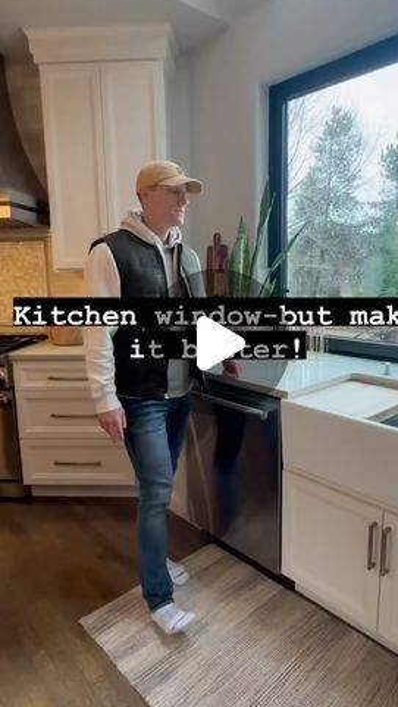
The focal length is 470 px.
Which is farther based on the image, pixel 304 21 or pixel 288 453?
pixel 304 21

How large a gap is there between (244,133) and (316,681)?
224cm

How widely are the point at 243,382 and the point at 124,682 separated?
98 centimetres

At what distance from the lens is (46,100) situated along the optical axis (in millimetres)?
2286

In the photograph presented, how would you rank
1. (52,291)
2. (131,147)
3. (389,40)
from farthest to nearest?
1. (52,291)
2. (131,147)
3. (389,40)

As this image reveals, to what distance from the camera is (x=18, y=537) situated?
2197 millimetres

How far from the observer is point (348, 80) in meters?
1.98

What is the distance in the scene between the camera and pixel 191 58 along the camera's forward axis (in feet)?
8.07

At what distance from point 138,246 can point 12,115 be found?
5.39ft

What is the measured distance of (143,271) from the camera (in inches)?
58.1

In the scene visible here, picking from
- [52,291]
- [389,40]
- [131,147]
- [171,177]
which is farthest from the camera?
[52,291]

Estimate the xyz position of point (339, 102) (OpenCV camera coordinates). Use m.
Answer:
(0.62, -1.11, 2.03)

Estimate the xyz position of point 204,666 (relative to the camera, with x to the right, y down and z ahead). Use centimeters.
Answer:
(2, 95, 146)

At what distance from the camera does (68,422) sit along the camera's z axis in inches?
94.7

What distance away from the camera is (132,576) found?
1.89 metres

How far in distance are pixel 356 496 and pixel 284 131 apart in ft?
5.67

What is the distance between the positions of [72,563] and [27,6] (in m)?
2.36

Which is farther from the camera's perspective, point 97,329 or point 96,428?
point 96,428

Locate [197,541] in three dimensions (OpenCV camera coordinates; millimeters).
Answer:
(-5, 826, 2100)

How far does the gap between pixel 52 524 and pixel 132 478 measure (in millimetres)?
428

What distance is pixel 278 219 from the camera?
2.34 m

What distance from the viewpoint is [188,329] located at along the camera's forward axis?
1652 millimetres

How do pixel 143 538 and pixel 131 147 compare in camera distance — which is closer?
pixel 143 538
